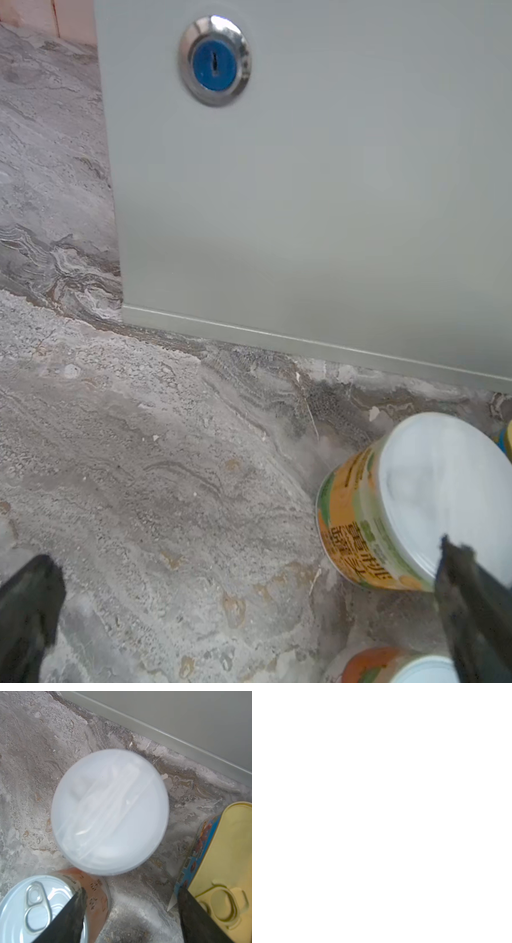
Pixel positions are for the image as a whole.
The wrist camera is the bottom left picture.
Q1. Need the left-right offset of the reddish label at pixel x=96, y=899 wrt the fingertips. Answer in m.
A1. left by 0.028 m

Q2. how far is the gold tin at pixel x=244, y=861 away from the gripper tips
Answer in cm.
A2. 9.0 cm

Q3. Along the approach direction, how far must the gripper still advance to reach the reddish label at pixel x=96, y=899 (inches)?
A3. 0.7 in

